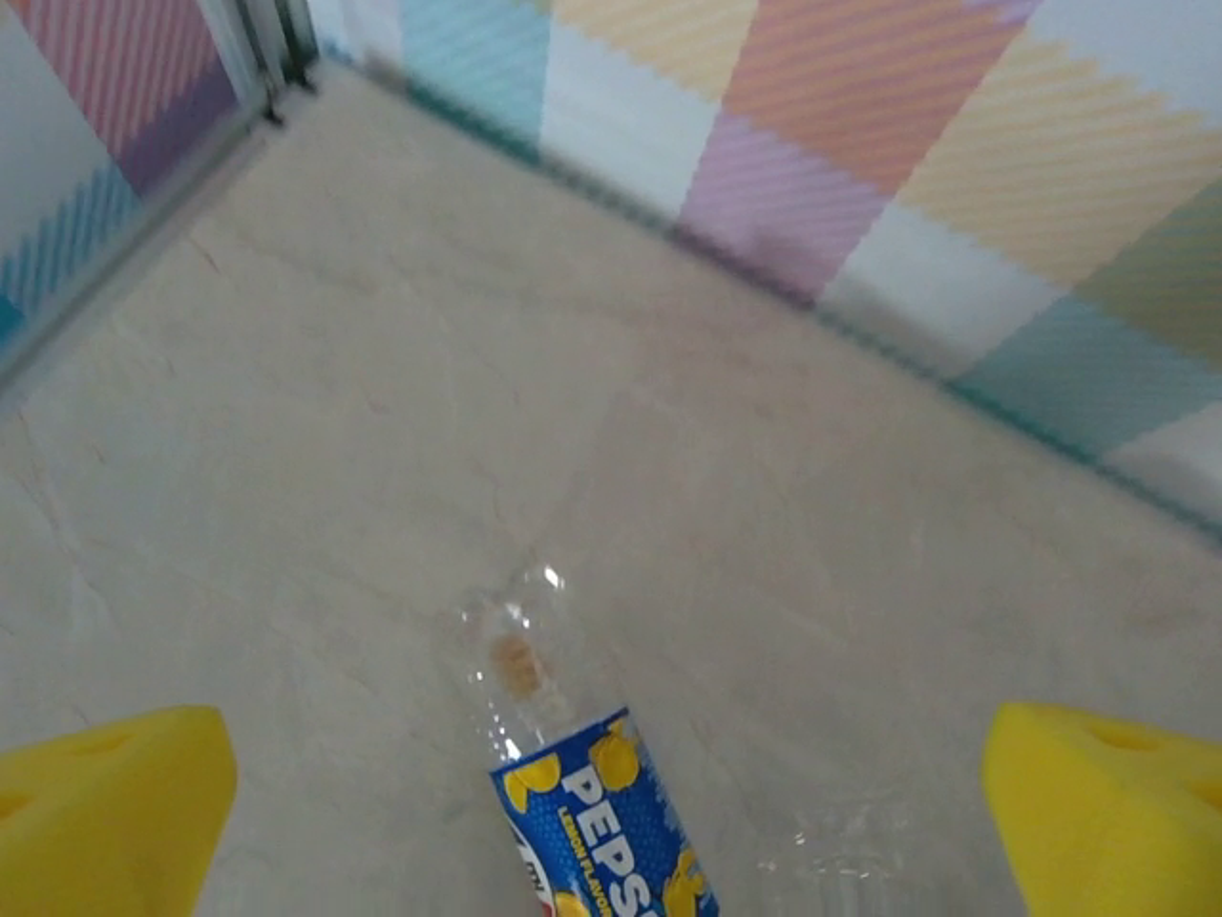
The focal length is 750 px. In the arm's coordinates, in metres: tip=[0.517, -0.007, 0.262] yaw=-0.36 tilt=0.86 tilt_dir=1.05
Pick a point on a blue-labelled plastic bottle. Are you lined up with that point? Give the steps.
Blue-labelled plastic bottle: at (604, 849)
Where the gripper would land if lowered straight down: (510, 759)
Gap right in the picture ≈ 0.031 m
Gap up in the picture ≈ -0.028 m
Picture right, in the arm's axes = (cos(yaw), sin(yaw)) = (cos(-0.36), sin(-0.36)) = (0.936, -0.352)
Picture up, in the arm's axes = (-sin(yaw), cos(yaw)) = (0.352, 0.936)
Move = gap right × picture right + gap up × picture up = 0.031 × (0.936, -0.352) + (-0.028) × (0.352, 0.936) = (0.019, -0.037) m
Target = tip + move = (0.517, -0.007) + (0.019, -0.037) = (0.536, -0.044) m
Length of the move = √(0.019² + (-0.037)²) = 0.042 m
Lined up (within 0.02 m)? 0.042 ≥ 0.02, so no
